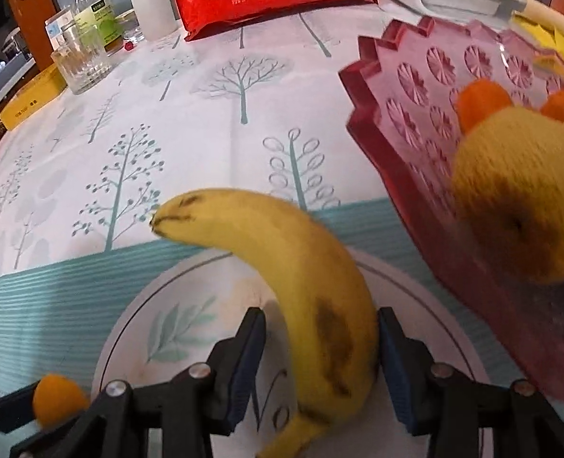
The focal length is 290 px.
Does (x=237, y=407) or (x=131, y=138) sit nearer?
(x=237, y=407)

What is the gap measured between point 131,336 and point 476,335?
0.174m

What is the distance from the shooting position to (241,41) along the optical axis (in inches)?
11.93

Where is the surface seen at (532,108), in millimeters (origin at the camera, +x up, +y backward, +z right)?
(101, -154, 196)

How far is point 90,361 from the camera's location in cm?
12.8

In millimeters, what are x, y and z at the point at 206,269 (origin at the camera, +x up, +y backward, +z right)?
(-21, -148, -40)

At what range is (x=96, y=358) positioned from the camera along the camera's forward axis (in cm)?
12.9

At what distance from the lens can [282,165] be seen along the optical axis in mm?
177

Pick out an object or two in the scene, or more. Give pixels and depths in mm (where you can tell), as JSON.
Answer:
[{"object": "large yellow fruit", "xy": [533, 196], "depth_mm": 61}, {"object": "round placemat", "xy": [184, 320], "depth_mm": 135}, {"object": "pink glass fruit dish", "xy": [394, 177]}, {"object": "banana", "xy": [313, 292], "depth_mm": 102}]

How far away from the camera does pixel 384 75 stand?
0.122 m

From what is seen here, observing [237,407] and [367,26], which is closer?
[237,407]

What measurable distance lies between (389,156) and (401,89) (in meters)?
0.079

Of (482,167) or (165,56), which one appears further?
(165,56)

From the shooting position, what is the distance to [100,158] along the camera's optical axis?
219mm

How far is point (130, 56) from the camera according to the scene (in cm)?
36.4

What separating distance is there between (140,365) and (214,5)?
1.311ft

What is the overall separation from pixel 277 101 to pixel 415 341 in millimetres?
197

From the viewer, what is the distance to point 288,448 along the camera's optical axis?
85 mm
